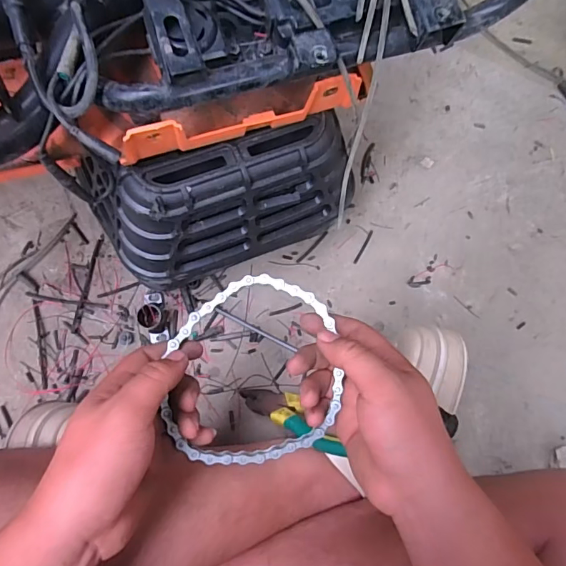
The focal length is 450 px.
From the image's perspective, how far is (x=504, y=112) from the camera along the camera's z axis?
64.9 cm

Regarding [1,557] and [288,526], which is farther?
[288,526]

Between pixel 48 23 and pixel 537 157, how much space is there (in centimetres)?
61.5

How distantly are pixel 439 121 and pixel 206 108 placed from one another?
1.289ft

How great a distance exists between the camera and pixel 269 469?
1.414 ft

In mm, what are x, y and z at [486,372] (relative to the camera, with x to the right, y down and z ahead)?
(264, 116, 589)

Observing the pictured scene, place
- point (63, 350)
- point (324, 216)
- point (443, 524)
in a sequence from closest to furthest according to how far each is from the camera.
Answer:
point (443, 524) → point (324, 216) → point (63, 350)

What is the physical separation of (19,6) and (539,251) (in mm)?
630

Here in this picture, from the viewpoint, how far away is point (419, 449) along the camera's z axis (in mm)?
269

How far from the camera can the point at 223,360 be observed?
0.55 metres

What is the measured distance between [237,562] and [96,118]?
0.41 metres

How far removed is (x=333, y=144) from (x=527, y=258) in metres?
0.37

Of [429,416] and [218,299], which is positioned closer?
[429,416]

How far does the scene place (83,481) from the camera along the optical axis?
0.25 m

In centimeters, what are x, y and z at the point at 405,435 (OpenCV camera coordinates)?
(7.3, 9.1, 27.0)

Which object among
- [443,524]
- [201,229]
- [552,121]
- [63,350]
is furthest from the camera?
[552,121]

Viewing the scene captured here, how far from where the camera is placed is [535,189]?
24.92 inches

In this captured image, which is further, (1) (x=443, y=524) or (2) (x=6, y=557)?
(1) (x=443, y=524)

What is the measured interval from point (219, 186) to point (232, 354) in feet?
0.82

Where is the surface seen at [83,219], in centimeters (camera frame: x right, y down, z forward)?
(-24.7, -7.9, 56.1)

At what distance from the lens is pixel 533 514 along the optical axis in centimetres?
36.3

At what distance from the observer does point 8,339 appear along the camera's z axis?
0.53 metres

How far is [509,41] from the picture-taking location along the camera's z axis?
0.67 meters
